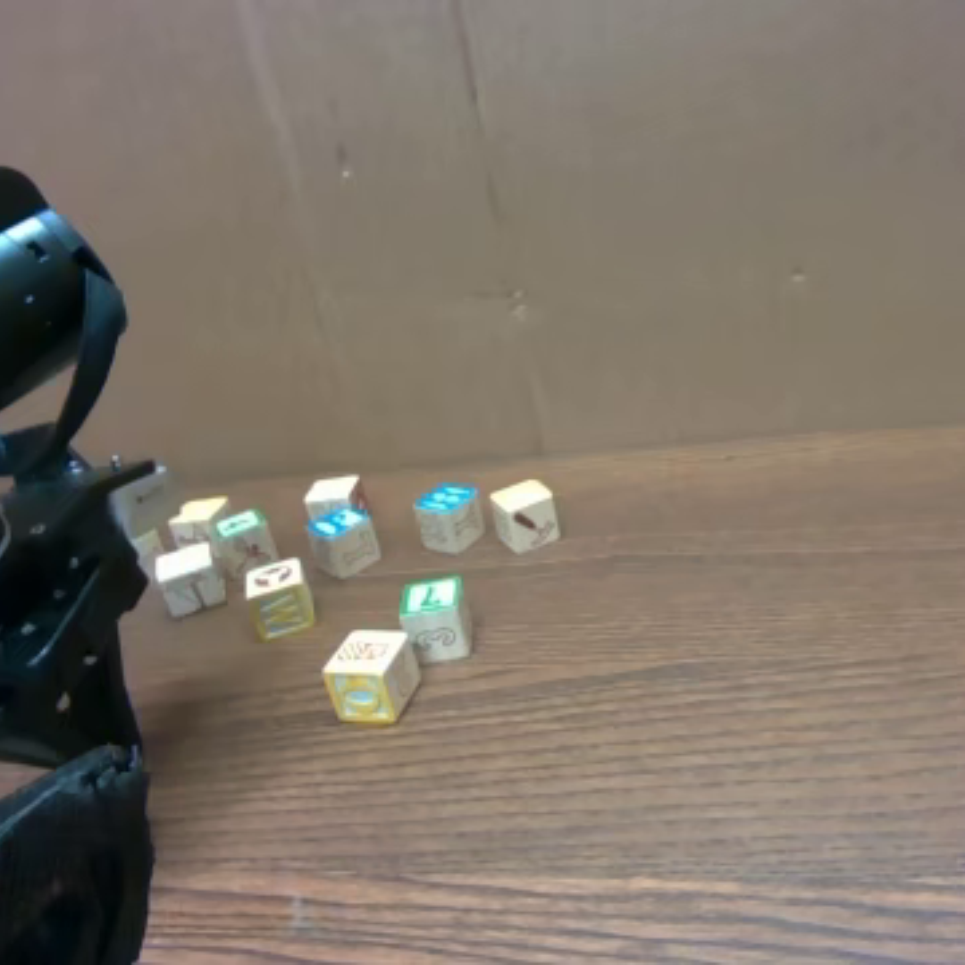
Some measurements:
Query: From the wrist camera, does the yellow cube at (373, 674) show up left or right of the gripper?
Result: left
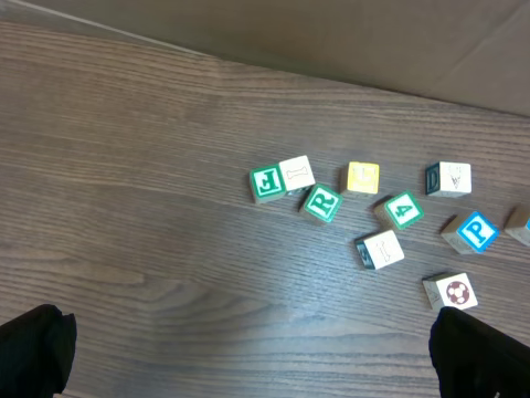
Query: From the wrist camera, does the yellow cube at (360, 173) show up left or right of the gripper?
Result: right
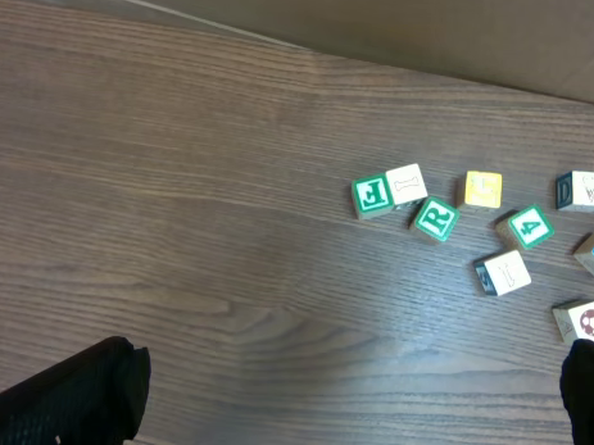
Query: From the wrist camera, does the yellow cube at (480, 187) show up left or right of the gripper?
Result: right
